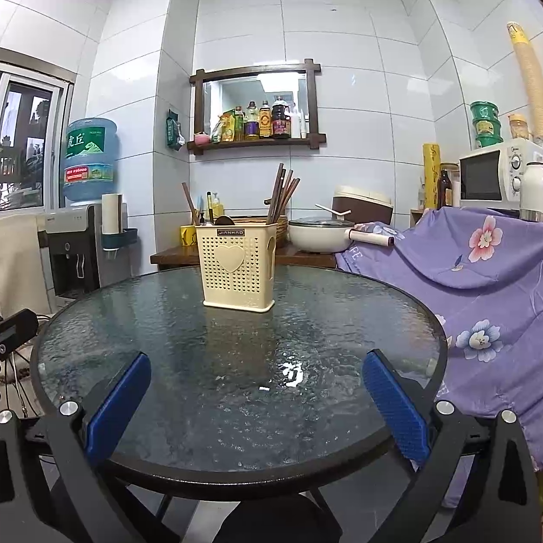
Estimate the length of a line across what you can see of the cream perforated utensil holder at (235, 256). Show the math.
Actual span ~ 15.5 cm
Edge pixels: (233, 308), (236, 225)
Span in pixels = sqrt((236 - 233)**2 + (308 - 225)**2) = 83 px
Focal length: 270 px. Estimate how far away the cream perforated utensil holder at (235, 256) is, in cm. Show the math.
Distance from the camera = focal length * actual span / span in pixels = 270 * 15.5 / 83 = 50.4 cm
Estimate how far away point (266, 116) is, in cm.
124.2
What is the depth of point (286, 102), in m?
1.279
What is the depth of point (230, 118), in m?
1.280
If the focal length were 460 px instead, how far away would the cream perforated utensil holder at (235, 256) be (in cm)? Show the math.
Distance from the camera = focal length * actual span / span in pixels = 460 * 15.5 / 83 = 85.9 cm
